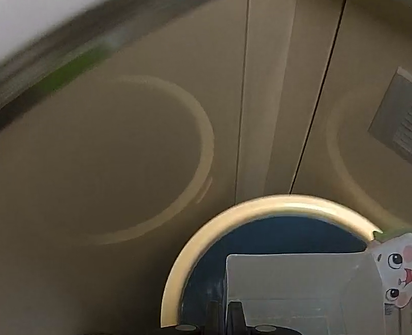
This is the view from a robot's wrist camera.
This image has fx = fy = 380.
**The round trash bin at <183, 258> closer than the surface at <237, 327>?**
no

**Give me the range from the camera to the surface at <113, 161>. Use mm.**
The surface at <113, 161> sits about 260 millimeters away.

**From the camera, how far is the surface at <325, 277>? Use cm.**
Maybe 15.8 centimeters.

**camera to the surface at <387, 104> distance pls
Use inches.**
It's about 12.5 inches away.

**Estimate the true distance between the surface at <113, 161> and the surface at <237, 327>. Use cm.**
I'd say 17.4 centimeters.

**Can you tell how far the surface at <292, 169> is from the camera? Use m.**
It's 0.490 meters away.

